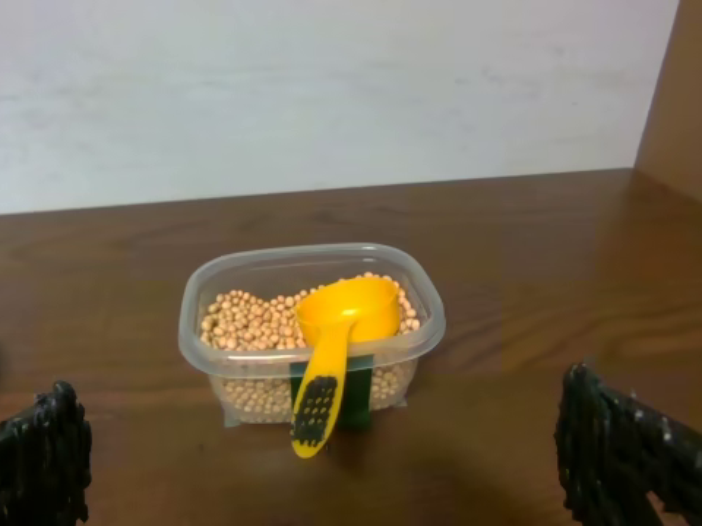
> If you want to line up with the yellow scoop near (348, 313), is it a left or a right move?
right
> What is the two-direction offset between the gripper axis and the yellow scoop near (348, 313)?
right 21 millimeters and down 72 millimeters
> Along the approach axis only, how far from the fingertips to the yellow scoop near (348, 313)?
167 millimeters
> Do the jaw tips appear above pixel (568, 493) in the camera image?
yes
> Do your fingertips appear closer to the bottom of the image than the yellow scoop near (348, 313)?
yes
